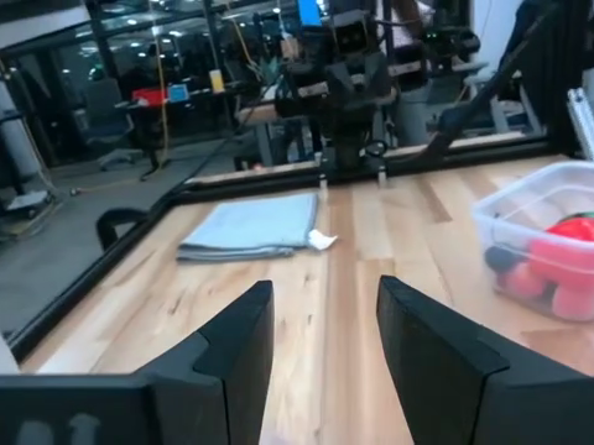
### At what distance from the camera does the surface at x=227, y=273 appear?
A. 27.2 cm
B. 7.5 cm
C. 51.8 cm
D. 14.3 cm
C.

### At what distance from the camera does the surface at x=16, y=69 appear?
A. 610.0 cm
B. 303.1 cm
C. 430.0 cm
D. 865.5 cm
C.

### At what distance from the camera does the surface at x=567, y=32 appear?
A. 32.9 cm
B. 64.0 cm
B.

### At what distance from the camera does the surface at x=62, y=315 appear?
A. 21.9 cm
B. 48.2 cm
B.

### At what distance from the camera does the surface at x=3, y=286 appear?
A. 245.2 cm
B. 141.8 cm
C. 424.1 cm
A.

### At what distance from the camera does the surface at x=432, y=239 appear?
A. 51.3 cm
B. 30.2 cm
A.

